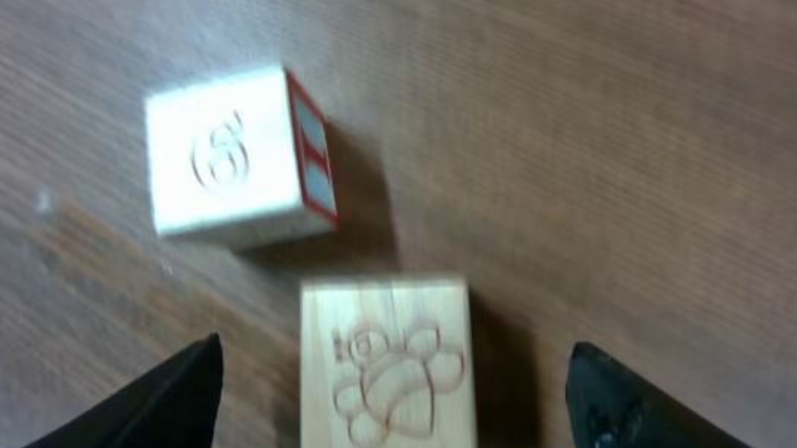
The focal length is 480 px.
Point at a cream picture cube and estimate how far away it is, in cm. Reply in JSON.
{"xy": [239, 162], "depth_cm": 9.3}
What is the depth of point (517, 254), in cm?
11.2
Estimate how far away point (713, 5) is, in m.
0.118
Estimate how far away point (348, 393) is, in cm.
8.1
